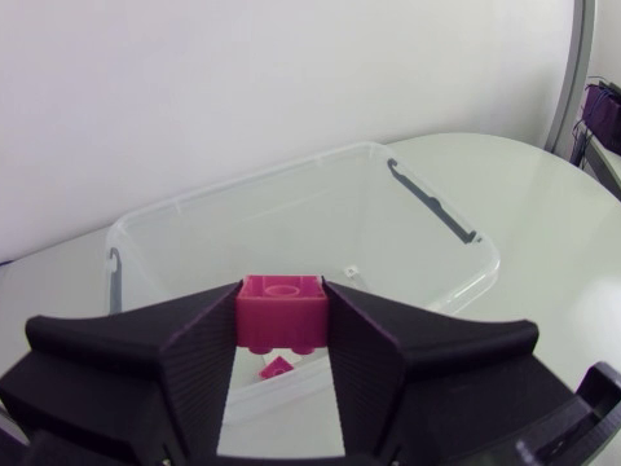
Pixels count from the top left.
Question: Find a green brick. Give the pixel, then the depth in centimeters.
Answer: Not in view.

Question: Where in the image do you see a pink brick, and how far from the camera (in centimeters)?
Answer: (283, 308), 9 centimetres

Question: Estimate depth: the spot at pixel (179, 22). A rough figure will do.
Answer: Roughly 32 centimetres.

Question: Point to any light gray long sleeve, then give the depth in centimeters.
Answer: Can't see any light gray long sleeve.

